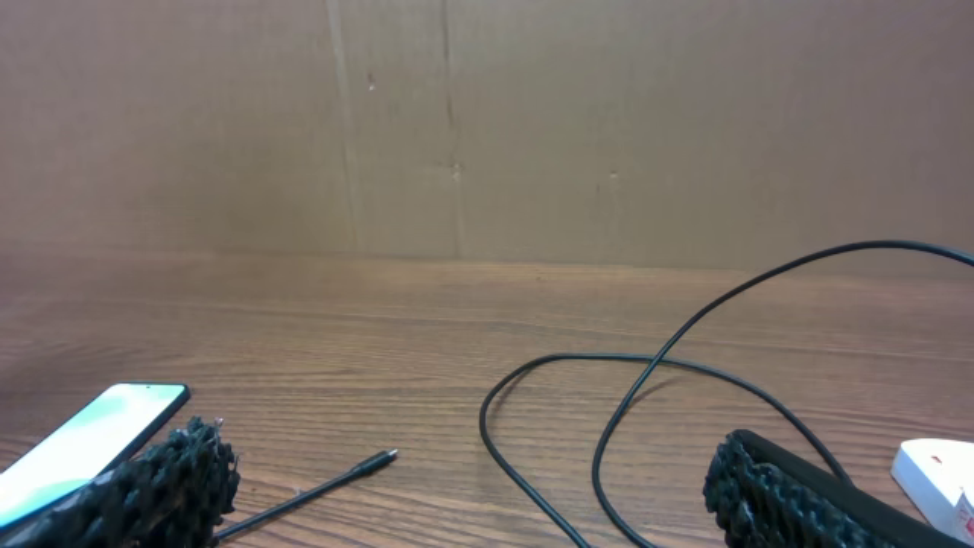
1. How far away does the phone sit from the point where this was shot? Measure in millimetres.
Approximately 376 mm
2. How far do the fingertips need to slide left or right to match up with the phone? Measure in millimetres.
288 mm to the left
